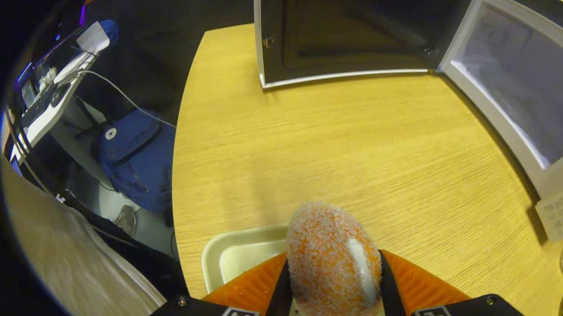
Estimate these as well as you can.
what is distance between the pale tray seen at <229, 253> and the wooden table seen at <361, 144>
I need it in cm.
Answer:
20.4 cm
Give me the depth of the wooden table seen at <361, 144>. I need it in cm.
Answer:
26.2 cm
Depth of pixel <194, 202> from the viewer? I need it in cm.
Answer:
23.2 cm
Would you say pixel <216, 65> or the pale tray seen at <229, 253> is farther from the camera?
Answer:
pixel <216, 65>
